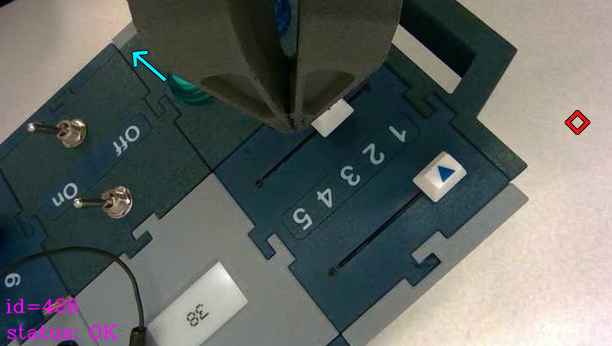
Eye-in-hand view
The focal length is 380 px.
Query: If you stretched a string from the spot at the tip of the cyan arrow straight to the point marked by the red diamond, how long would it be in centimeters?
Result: 28 cm.
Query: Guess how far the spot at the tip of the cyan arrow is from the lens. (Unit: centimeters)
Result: 22 cm.
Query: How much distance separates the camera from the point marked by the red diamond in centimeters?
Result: 24 cm.
